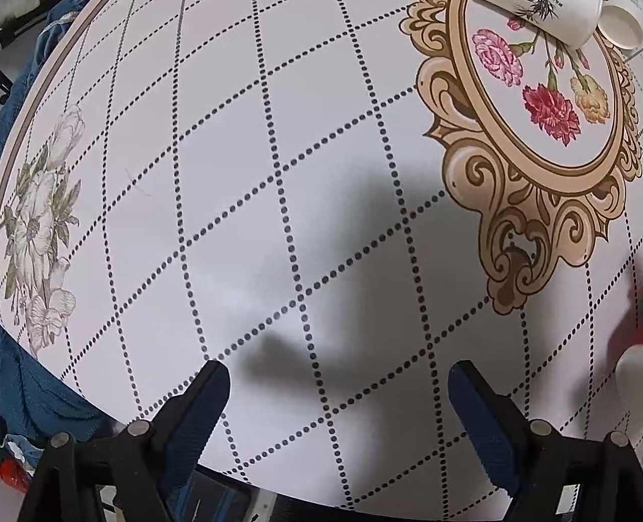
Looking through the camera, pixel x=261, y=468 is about 14.9 centimeters away.
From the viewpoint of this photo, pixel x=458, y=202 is 15.2 centimeters away.
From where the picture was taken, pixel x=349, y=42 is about 15.6 centimeters away.
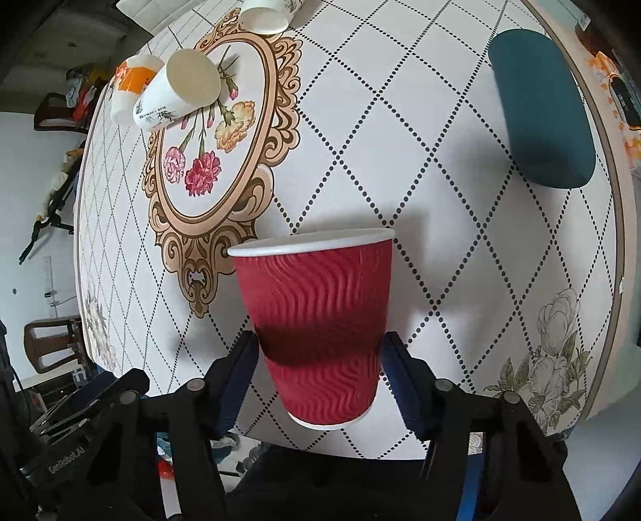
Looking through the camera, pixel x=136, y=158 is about 23.9 centimeters away.
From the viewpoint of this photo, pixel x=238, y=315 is 20.8 centimeters away.
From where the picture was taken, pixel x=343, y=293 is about 10.0 centimeters away.
